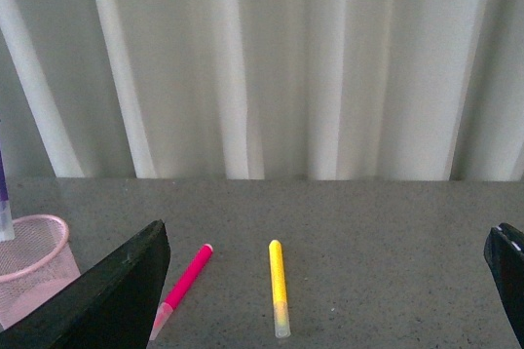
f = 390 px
Input: Using the camera on my hand, how far up or down is the pink pen near (168,305) from where I point?
Output: A correction of 28.9 cm down.
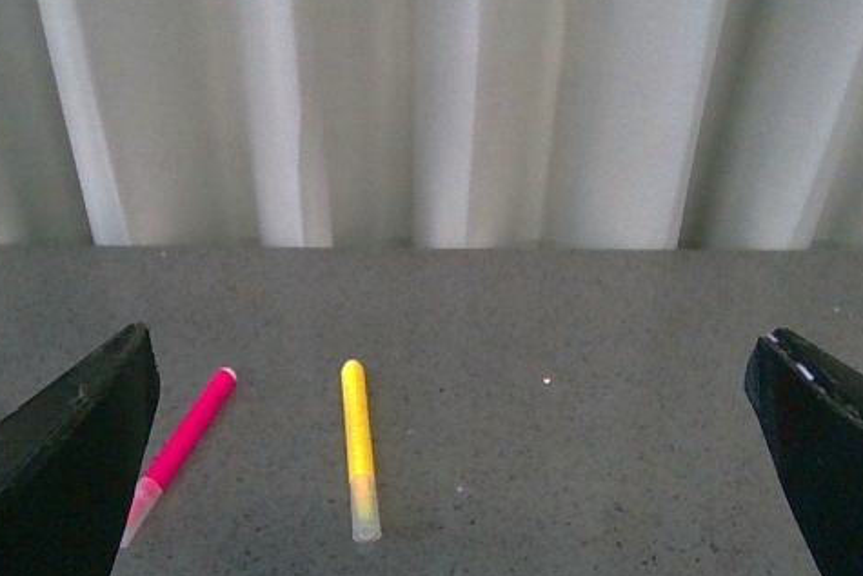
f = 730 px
Input: Using the camera on my hand, how far up or down is the pink pen near (182,442) from where I point?
Output: A correction of 28.8 cm down.
